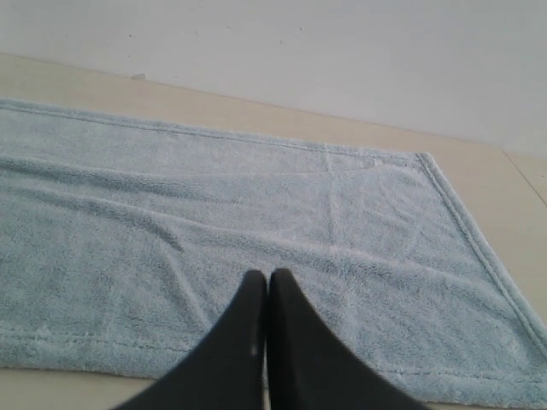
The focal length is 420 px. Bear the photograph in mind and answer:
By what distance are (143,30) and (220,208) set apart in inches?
14.39

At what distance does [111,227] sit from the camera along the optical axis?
37.6 cm

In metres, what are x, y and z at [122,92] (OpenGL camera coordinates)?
(-0.220, 0.141, -0.625)

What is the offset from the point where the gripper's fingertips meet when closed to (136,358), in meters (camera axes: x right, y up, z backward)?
(-0.090, -0.082, -0.163)

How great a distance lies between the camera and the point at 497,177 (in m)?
0.600

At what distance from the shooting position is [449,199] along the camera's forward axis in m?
0.521

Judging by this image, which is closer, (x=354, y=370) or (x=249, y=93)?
(x=354, y=370)

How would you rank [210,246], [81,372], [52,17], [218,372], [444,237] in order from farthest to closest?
[52,17] > [444,237] > [210,246] > [81,372] > [218,372]

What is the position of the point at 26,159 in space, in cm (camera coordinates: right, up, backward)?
(-24.9, 2.9, -43.1)

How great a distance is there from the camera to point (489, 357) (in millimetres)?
333

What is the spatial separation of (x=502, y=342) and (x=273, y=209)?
0.765ft

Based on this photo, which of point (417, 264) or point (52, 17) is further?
point (52, 17)

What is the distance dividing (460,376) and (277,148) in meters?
0.335

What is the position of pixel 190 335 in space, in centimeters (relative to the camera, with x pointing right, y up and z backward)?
(-5.9, -10.5, -30.3)

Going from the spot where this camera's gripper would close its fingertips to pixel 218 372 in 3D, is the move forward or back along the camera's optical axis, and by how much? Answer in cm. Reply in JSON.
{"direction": "back", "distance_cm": 5.1}

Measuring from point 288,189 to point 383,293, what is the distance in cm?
16.1

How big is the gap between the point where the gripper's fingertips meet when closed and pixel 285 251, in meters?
0.272

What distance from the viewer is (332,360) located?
73mm

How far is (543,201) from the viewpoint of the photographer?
561 mm

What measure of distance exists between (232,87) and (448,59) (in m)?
0.331

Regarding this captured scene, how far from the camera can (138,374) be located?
0.900ft

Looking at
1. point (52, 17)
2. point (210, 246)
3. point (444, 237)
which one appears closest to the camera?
point (210, 246)

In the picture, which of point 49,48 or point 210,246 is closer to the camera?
point 210,246

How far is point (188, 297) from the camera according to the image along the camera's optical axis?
330mm

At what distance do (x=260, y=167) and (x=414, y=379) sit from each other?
28.2cm

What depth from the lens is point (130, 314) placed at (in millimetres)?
308

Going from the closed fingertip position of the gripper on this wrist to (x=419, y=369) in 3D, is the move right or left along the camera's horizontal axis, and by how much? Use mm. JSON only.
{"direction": "right", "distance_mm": 109}
